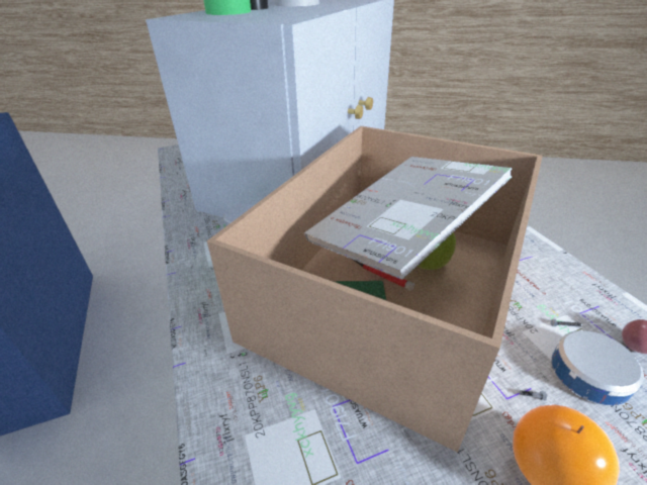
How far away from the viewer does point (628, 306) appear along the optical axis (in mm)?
546

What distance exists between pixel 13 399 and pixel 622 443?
4.900 feet

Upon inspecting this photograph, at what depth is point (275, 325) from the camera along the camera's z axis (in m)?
0.433

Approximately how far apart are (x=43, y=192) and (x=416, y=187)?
5.157 ft

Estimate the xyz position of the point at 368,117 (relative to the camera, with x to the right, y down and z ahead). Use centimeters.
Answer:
(10.4, -28.9, 87.2)

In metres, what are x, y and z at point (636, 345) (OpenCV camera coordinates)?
(0.387, 0.127, 0.466)

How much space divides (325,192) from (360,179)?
0.485 feet

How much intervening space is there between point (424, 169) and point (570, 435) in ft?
1.260

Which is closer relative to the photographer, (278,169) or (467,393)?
(467,393)

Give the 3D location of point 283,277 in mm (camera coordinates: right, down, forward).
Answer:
(-40, 35, 375)

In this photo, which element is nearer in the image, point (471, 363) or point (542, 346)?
point (471, 363)

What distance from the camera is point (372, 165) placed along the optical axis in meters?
0.711

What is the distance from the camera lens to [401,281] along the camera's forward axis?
57.8 centimetres

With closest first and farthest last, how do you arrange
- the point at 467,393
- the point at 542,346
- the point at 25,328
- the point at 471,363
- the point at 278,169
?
the point at 471,363
the point at 467,393
the point at 542,346
the point at 278,169
the point at 25,328

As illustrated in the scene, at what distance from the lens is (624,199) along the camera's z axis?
230.3cm

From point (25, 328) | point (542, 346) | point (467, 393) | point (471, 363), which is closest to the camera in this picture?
point (471, 363)

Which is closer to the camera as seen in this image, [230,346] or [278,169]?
[230,346]

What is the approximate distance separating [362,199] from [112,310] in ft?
4.966

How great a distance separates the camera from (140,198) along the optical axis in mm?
2444

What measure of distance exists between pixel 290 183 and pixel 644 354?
50.8cm

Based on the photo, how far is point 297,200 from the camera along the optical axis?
0.546 metres

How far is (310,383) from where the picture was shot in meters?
0.457

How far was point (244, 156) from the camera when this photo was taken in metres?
0.650
